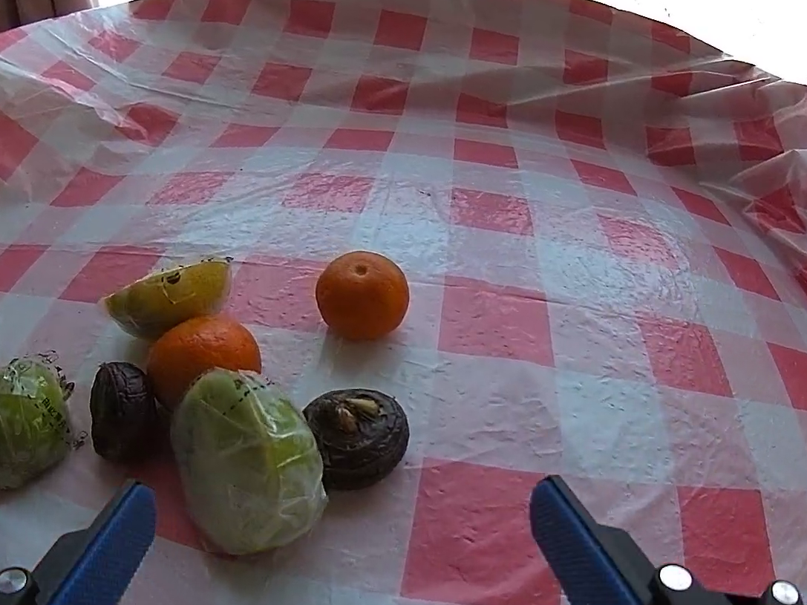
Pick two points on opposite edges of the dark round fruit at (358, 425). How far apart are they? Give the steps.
True size: about 3.3 cm
Endpoints: (348, 389), (374, 482)
Size in pixels = sqrt((374 - 348)^2 + (482 - 389)^2) = 97 px
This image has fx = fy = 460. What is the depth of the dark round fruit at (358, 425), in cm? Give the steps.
Depth = focal length * true size / size in pixels = 460 * 3.3 / 97 = 15.6 cm
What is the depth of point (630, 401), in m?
0.181
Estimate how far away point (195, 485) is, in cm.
14.0
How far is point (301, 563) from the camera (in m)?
0.143
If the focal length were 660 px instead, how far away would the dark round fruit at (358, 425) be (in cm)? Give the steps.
Depth = focal length * true size / size in pixels = 660 * 3.3 / 97 = 22.5 cm
